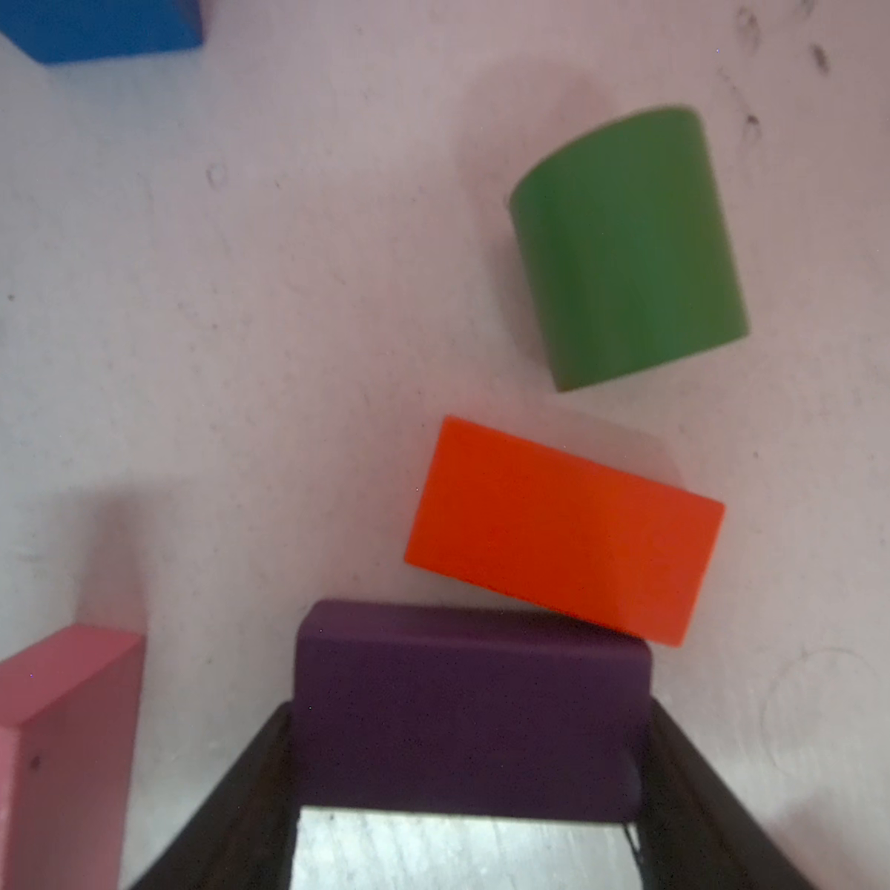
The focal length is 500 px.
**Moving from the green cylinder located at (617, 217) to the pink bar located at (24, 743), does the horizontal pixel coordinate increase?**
no

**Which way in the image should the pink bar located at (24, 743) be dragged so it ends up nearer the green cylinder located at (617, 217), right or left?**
right

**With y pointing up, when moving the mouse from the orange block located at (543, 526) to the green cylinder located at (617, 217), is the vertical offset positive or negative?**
positive

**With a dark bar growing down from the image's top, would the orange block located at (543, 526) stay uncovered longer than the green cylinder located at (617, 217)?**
yes

